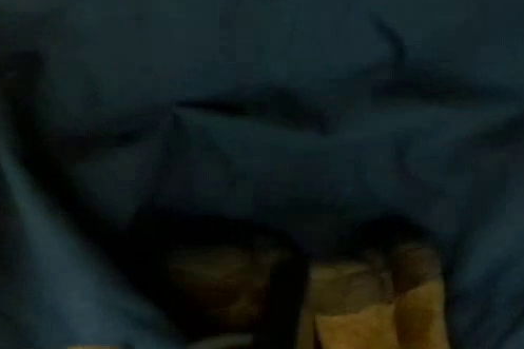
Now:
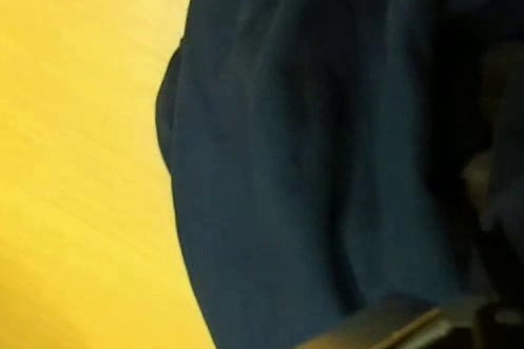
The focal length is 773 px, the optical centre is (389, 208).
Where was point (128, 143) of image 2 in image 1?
out of view
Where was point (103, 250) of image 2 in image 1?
out of view
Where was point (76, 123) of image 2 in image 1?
out of view
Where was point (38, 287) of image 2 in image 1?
out of view
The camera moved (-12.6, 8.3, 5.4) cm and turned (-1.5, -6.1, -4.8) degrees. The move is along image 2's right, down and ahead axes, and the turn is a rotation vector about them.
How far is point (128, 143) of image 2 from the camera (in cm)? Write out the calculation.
Match in image 1: out of view, so can't triangulate
Estimated depth ≈ 37.0 cm
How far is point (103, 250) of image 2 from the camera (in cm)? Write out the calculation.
Match in image 1: out of view, so can't triangulate
Estimated depth ≈ 40.9 cm
